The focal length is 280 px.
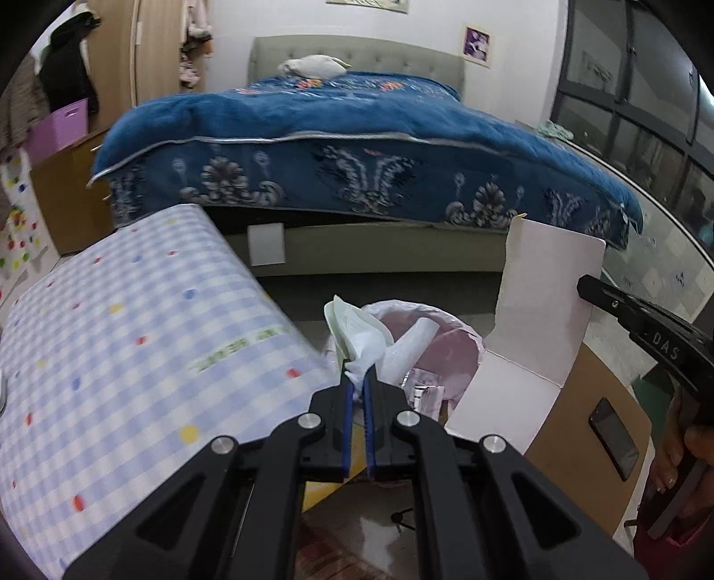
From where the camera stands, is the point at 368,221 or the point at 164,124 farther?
the point at 368,221

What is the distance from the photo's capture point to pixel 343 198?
547mm

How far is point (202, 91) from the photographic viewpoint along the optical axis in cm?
160.1

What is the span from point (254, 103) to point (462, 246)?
63.6 cm

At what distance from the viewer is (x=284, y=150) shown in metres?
0.445

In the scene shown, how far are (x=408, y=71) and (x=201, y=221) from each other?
238.5 cm

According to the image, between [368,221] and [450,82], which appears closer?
[368,221]

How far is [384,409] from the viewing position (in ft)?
0.281

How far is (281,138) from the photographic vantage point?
0.420m

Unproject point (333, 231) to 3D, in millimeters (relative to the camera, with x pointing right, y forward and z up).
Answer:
(-55, 634, 166)

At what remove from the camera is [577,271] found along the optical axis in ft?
0.523

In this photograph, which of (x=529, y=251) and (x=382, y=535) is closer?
(x=529, y=251)

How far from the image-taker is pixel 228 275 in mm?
284

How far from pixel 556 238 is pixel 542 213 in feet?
2.046

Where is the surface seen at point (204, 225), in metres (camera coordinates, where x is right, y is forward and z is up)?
(-0.240, 0.376, 0.120)

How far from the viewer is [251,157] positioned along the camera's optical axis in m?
0.442

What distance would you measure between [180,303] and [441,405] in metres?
0.479
